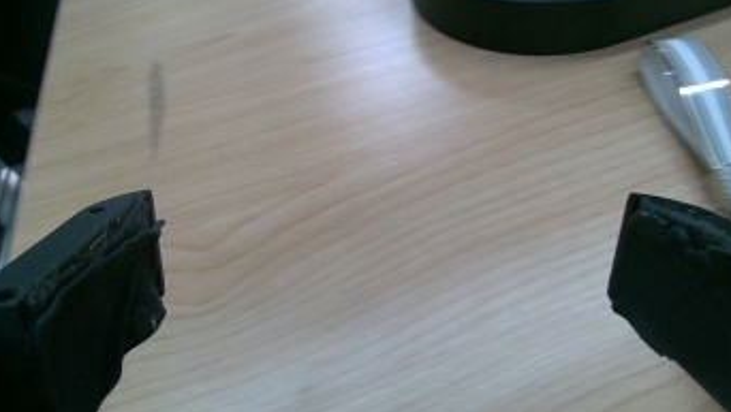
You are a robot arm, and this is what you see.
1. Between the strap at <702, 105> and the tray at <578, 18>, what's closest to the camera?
the strap
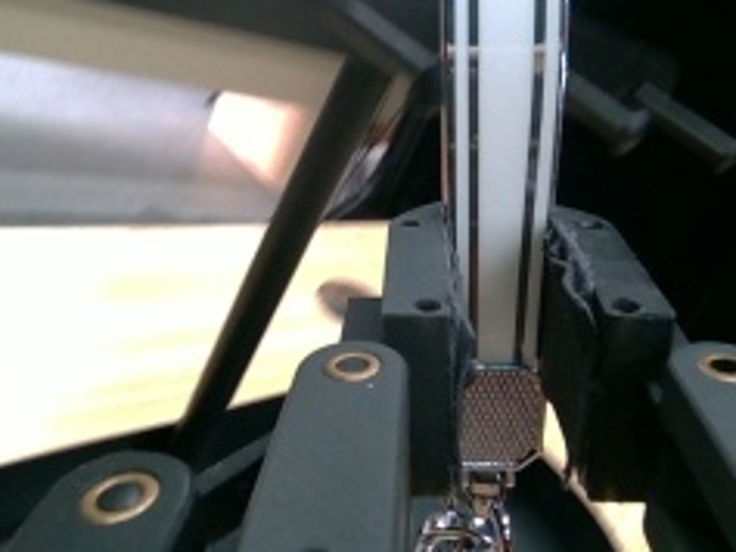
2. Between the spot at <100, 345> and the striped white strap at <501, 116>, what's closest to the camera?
the striped white strap at <501, 116>
